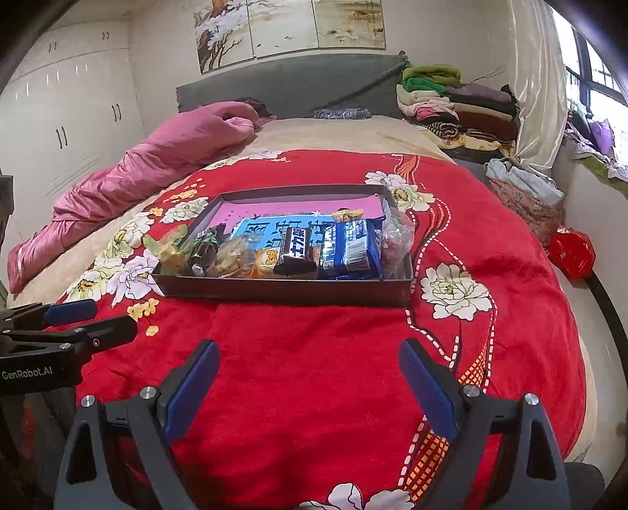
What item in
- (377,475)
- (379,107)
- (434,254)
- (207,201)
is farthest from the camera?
(379,107)

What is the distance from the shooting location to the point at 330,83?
5.087ft

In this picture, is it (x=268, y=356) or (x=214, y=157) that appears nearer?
(x=268, y=356)

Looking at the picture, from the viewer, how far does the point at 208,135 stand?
732 millimetres

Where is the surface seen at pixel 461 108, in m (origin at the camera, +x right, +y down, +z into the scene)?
(1.038, -1.148, 1.125)

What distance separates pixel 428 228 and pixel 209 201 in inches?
16.30

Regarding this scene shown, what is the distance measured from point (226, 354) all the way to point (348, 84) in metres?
2.16

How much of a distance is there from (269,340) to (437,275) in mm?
205

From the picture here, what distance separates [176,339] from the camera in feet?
0.72

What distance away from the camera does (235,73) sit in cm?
158.7

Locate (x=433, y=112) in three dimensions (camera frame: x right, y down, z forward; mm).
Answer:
(813, -1088, 1186)

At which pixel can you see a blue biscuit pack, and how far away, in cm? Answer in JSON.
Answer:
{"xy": [353, 249], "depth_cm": 21.4}

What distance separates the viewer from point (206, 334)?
224 mm

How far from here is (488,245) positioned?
0.861 feet

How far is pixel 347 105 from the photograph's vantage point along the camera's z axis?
162.6cm

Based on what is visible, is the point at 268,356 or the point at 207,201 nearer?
the point at 268,356

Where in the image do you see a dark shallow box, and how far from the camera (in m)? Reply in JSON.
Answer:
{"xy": [282, 292], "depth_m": 0.234}

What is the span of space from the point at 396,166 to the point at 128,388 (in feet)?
2.20

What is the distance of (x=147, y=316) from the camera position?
0.773 feet

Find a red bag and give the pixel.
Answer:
(571, 251)

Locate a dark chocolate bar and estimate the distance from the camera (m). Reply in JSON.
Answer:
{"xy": [295, 251], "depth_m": 0.234}
